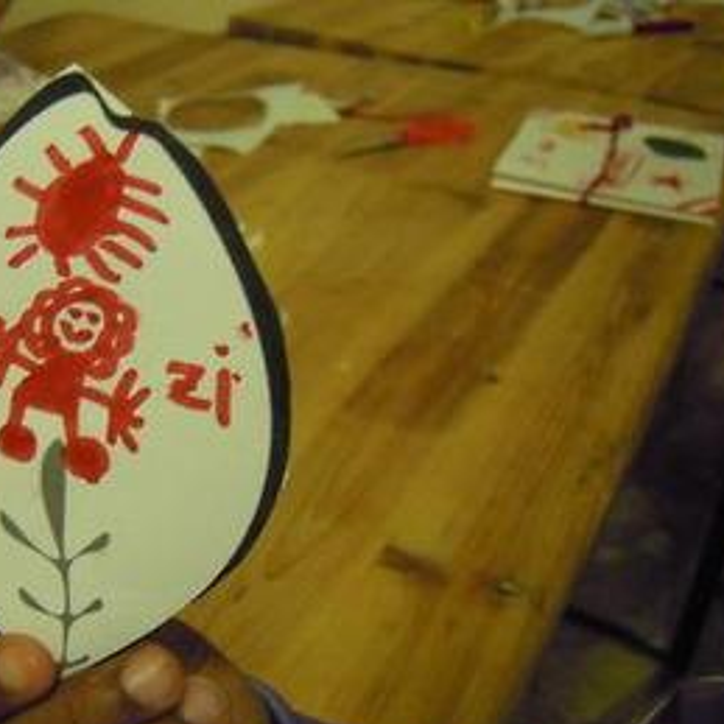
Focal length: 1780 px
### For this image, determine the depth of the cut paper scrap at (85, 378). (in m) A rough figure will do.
~0.45 m

